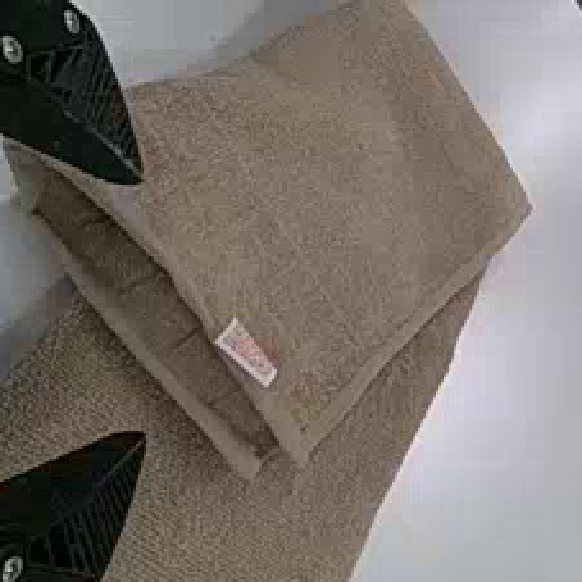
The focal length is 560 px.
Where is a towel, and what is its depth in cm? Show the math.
Pixel: (326, 203)
Edge pixels: (200, 78), (384, 364)
Span in the image = √((384 - 200)² + (364 - 78)²) = 340 px
True span ≈ 15.4 cm
Depth = focal length · true span / span in the image = 560 · 15.4 / 340 = 25.4 cm
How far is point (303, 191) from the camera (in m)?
0.26
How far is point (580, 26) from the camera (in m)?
0.54
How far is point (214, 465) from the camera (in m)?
0.22
